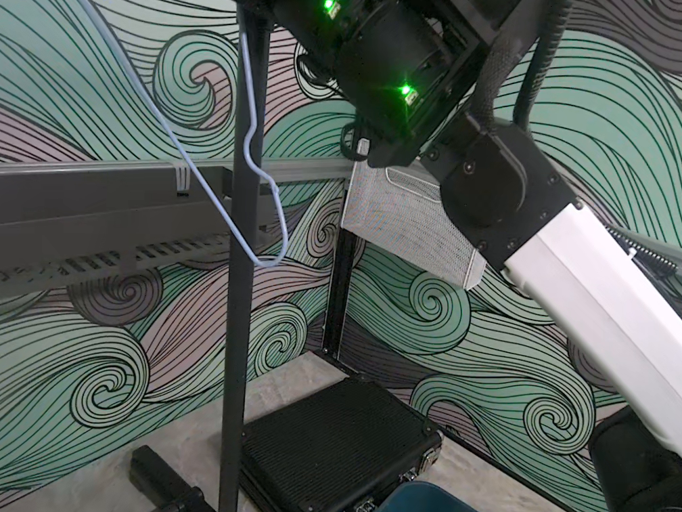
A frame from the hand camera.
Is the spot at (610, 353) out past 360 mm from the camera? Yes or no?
no
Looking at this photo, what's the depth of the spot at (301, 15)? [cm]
around 25.8 cm
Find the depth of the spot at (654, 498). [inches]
around 9.6 in
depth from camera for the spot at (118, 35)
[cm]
around 55.7 cm
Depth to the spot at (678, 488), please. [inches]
around 9.4 in
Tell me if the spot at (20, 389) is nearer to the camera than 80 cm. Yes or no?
yes
